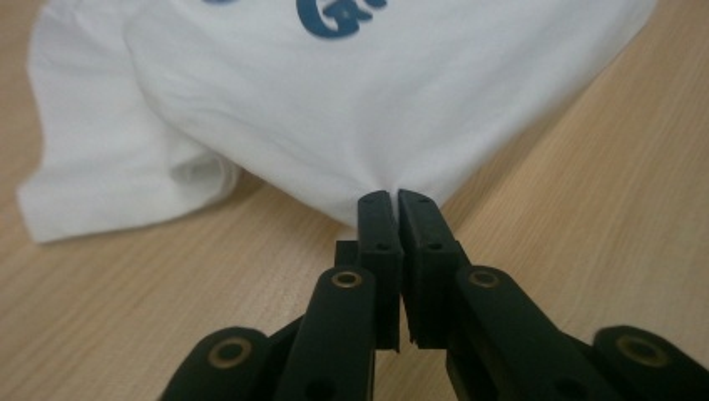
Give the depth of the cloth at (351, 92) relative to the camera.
About 16.6cm
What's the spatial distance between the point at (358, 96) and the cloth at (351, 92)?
About 0.4cm
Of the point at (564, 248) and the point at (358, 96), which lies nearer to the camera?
The point at (564, 248)
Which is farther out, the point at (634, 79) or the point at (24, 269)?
The point at (634, 79)
